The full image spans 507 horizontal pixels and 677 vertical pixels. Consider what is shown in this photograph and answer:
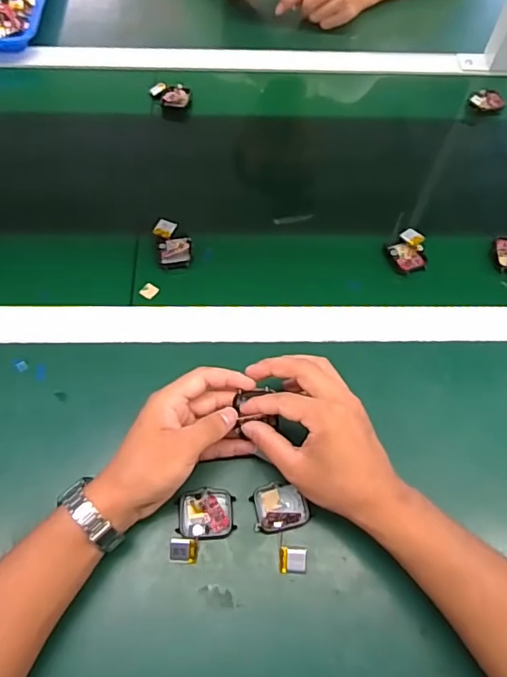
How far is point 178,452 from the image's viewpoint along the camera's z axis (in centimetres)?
36.4

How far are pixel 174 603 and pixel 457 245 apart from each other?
45.0 centimetres

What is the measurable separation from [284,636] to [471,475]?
0.207 metres

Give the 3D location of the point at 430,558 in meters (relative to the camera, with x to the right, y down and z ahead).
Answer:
(0.123, 0.153, 0.347)

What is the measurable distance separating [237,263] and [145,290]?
0.335ft

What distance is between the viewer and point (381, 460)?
375 millimetres

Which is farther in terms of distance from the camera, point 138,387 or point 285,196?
point 285,196

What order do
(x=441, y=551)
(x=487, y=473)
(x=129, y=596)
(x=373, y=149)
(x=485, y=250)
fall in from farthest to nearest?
(x=373, y=149) → (x=485, y=250) → (x=487, y=473) → (x=129, y=596) → (x=441, y=551)

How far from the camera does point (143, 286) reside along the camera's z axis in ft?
1.720

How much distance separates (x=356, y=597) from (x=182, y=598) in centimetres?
13.5

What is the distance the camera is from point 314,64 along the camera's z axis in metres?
0.756

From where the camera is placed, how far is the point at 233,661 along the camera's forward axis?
369 millimetres

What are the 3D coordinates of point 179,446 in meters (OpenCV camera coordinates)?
(-0.054, 0.079, 0.365)

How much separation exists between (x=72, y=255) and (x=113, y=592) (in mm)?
518

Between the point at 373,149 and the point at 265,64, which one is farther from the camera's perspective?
the point at 373,149

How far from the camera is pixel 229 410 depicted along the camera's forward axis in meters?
0.409

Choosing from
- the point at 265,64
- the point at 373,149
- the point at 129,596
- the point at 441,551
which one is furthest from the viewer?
the point at 373,149

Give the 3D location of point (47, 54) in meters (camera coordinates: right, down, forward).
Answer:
(-0.282, -0.389, 0.684)

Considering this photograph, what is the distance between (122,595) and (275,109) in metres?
1.000

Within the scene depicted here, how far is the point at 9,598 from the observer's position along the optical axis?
0.331 meters

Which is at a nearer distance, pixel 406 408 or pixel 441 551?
pixel 441 551

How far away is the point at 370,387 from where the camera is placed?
0.481 meters

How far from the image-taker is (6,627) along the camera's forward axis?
1.060 feet
